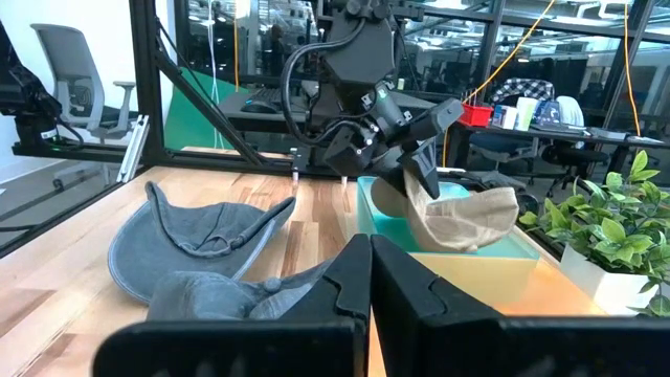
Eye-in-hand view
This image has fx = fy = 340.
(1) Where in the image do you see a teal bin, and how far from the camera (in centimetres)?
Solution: (492, 261), 35.1 centimetres
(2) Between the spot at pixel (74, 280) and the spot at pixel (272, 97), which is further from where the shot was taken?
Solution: The spot at pixel (272, 97).
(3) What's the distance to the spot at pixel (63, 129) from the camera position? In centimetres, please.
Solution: 72.9 centimetres.
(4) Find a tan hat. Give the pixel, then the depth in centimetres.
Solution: (464, 218), 37.7 centimetres
